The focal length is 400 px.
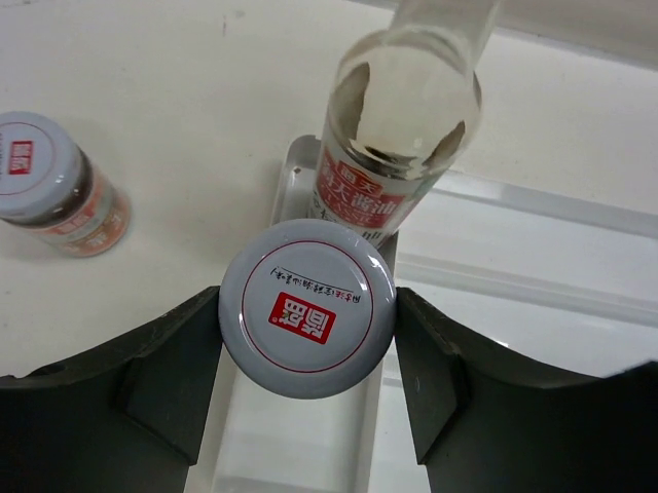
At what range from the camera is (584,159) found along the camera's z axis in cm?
37.2

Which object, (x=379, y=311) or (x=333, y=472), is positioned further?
(x=333, y=472)

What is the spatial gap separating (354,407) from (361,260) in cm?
18.7

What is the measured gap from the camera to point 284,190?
32.5cm

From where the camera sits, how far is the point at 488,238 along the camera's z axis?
0.334 meters

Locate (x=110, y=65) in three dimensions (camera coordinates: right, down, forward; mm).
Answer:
(-185, -164, 347)

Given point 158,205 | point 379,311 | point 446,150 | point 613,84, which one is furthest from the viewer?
point 613,84

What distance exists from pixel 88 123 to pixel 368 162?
27.7 centimetres

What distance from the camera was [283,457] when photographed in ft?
0.902

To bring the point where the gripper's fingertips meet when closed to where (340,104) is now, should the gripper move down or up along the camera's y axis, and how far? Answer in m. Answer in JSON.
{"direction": "up", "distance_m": 0.079}

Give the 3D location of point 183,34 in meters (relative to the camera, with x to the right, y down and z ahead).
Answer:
(-0.127, -0.200, 0.364)

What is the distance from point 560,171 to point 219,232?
0.311 meters

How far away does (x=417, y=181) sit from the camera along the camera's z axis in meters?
0.174

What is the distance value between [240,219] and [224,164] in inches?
1.97

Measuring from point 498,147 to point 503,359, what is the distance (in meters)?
0.335

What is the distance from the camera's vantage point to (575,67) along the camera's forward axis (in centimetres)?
40.3

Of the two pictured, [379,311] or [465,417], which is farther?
[379,311]

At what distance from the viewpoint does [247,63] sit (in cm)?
36.2

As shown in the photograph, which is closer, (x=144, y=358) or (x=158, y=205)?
(x=144, y=358)

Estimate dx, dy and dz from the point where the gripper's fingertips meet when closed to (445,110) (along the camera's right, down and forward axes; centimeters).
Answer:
(5.1, -7.0, 0.0)

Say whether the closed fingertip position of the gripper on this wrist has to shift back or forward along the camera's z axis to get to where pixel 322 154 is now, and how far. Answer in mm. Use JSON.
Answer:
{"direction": "forward", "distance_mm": 53}

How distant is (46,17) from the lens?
1.161 ft

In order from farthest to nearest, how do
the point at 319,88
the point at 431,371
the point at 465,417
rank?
the point at 319,88 > the point at 431,371 > the point at 465,417

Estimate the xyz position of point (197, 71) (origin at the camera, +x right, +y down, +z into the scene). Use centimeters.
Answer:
(-11.0, -16.1, 35.5)

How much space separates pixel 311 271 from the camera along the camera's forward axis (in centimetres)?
13.6

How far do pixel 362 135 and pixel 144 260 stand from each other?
21.5 centimetres

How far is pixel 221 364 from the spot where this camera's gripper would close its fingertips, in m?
0.169
